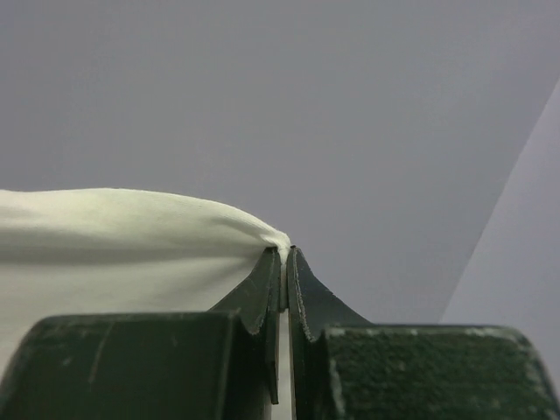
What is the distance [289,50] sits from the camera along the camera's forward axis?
0.339m

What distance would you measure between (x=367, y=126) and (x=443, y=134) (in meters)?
0.092

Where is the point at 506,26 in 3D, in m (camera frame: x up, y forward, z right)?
(0.198, 0.356, 0.229)

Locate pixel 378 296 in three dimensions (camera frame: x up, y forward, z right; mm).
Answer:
(-114, 487, 129)

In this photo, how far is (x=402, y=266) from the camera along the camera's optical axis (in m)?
0.472

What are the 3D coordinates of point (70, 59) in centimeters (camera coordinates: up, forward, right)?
(14.8, 32.3, -20.6)

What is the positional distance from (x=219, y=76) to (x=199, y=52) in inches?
1.08

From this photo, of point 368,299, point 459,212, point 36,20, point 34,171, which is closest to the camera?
point 36,20

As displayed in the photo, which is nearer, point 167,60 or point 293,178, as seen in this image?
point 167,60

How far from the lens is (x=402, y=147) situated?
0.399 m

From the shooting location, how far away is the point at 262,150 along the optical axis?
15.00 inches

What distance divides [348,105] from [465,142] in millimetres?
150

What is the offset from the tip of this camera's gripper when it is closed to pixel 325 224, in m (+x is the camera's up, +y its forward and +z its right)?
(0.007, 0.288, 0.050)

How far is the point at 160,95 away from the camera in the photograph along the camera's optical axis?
1.128 ft

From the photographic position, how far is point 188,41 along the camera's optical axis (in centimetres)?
32.5

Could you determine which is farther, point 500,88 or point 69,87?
point 500,88

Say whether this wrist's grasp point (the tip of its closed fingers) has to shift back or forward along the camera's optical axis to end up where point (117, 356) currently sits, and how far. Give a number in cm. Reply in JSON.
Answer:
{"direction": "back", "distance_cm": 11.8}

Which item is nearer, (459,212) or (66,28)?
(66,28)

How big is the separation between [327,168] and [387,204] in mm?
95

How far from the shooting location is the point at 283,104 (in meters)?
0.360

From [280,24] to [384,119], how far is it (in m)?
0.148

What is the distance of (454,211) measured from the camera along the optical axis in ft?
1.449

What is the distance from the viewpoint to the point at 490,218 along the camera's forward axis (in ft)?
1.458

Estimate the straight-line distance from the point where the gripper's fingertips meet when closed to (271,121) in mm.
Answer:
249

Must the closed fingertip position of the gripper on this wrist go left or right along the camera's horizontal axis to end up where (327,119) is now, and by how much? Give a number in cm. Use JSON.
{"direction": "right", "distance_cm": 4.5}

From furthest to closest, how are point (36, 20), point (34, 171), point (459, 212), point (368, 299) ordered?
point (368, 299) → point (459, 212) → point (34, 171) → point (36, 20)
